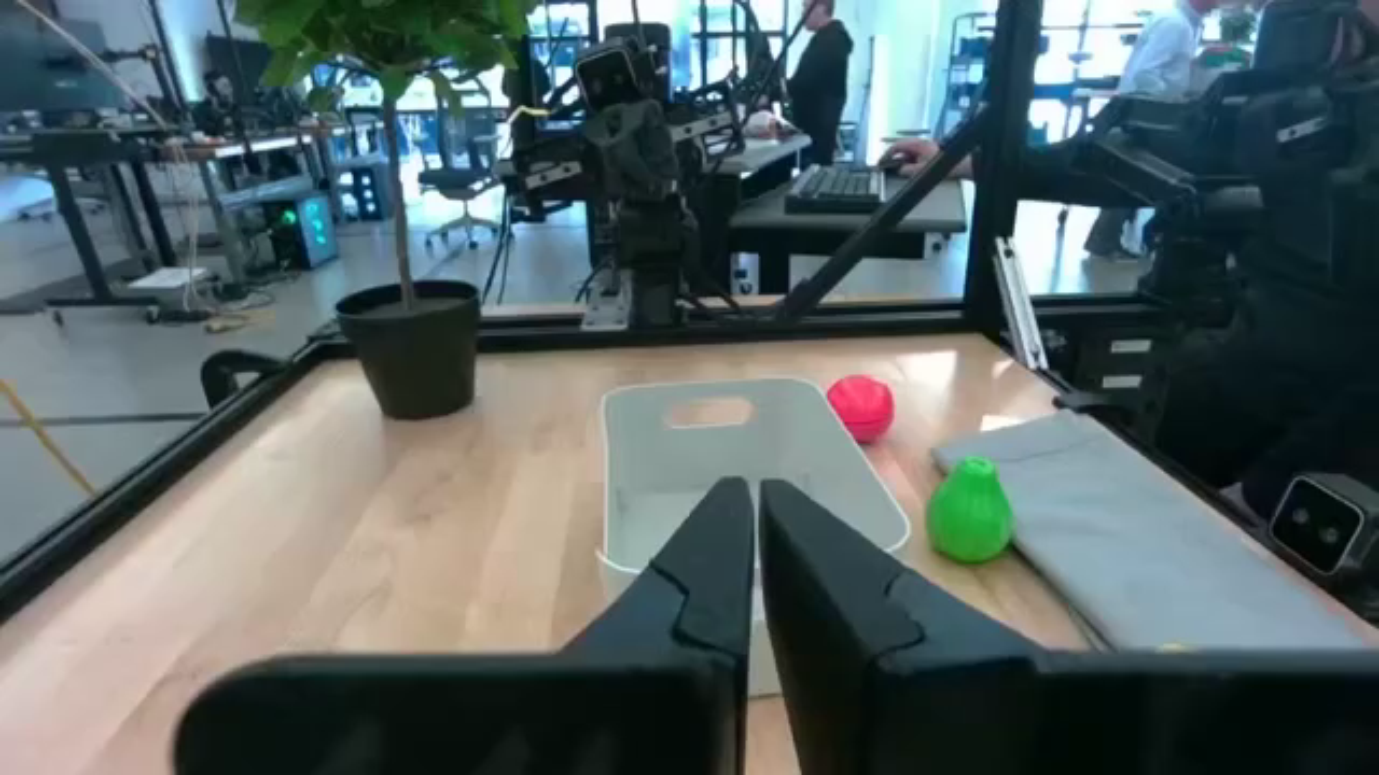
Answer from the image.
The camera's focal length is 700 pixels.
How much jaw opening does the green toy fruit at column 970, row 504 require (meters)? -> The green toy fruit at column 970, row 504: about 0.044 m.
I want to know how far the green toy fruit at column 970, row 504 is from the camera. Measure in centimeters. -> Close to 38.7 cm.
